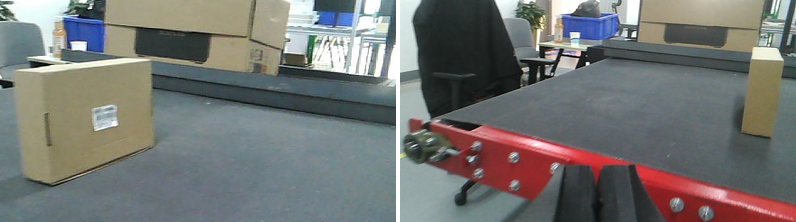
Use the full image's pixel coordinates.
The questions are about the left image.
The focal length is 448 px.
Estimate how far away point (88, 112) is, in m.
0.618
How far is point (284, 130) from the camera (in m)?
0.892
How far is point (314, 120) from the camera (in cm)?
97.8
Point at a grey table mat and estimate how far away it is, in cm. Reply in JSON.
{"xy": [273, 181], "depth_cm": 63.2}
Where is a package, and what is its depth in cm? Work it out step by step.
Pixel: (83, 116)
Edge pixels: (82, 62), (88, 171)
Size in the image = √((88 − 82)² + (171 − 62)²) = 109 px
True size ≈ 15.2 cm
Distance = focal length × true size / size in the image = 448 × 15.2 / 109 = 62.5 cm
